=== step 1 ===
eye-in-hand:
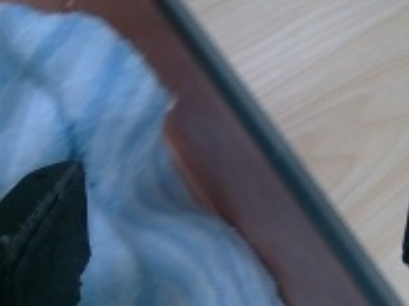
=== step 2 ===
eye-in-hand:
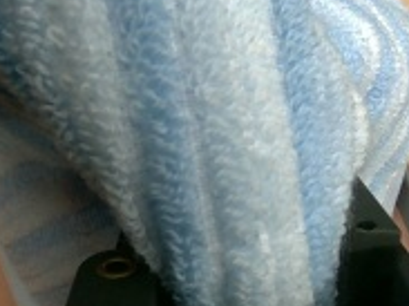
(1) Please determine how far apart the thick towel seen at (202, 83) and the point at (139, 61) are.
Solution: 0.9 centimeters
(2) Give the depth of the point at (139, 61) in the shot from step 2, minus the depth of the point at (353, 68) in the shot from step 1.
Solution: -20.5 centimeters
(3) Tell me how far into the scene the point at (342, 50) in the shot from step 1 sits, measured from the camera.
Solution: 27.3 centimeters
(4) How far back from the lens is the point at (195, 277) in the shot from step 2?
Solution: 7.0 centimeters
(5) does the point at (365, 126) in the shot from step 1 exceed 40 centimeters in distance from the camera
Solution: No
